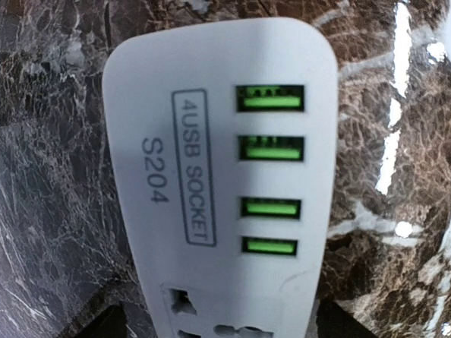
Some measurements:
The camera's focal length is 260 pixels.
1. What's the tool-frame vertical offset between the gripper's line and the empty socket?
up by 2.4 centimetres
2. Measure the gap from the fingertips to the strip.
6.6 centimetres
